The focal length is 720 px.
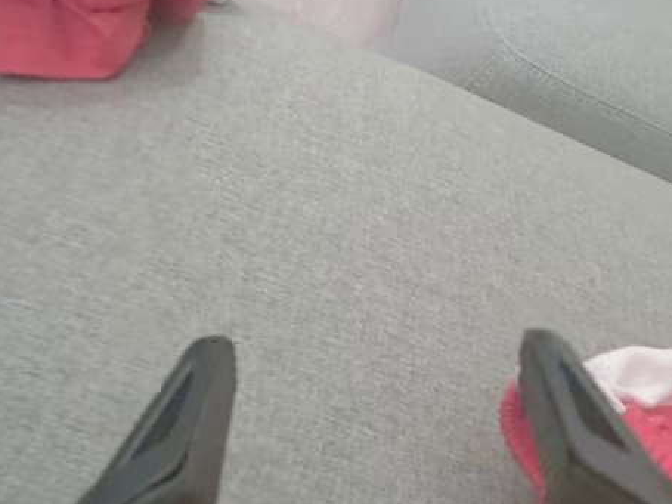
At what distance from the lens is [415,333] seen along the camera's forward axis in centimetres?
24.1

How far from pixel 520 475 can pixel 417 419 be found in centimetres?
3.6

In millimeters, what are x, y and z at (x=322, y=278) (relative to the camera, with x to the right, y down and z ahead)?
(-4, 9, 245)

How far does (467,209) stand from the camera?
0.308 meters

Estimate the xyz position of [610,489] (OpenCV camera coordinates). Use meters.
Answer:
(0.029, 0.025, 0.073)

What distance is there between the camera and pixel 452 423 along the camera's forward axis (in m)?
0.218

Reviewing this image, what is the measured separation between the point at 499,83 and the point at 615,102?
0.100m

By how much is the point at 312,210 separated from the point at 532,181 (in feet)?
0.444

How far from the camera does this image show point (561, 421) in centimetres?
8.3

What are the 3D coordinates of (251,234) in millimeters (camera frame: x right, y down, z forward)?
(-28, -6, 250)

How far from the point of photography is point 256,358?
0.212m

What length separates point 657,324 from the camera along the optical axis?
29.1 centimetres

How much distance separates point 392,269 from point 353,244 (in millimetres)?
17

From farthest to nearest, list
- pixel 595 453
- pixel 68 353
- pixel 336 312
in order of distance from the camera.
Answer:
pixel 336 312, pixel 68 353, pixel 595 453

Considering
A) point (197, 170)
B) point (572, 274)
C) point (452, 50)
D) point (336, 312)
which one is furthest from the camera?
point (452, 50)

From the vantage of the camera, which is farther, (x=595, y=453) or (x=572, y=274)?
(x=572, y=274)

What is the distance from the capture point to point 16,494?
6.53 inches

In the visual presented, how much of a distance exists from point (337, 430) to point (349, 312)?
4.6 centimetres

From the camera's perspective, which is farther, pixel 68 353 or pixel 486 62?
pixel 486 62

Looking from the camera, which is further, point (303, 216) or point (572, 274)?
point (572, 274)

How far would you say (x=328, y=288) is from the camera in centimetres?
24.3

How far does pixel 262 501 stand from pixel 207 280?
75 mm

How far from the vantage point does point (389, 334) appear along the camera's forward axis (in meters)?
0.236
